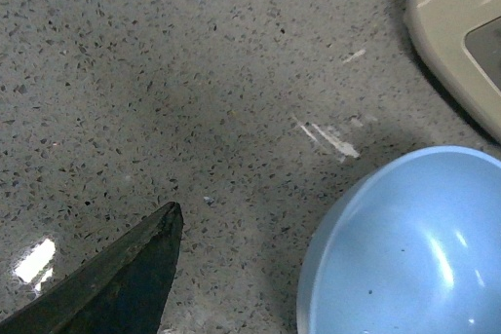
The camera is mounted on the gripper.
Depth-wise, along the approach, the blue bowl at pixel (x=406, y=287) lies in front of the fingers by 6.2 cm.
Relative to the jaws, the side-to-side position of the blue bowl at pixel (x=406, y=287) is 4.5 cm to the right.
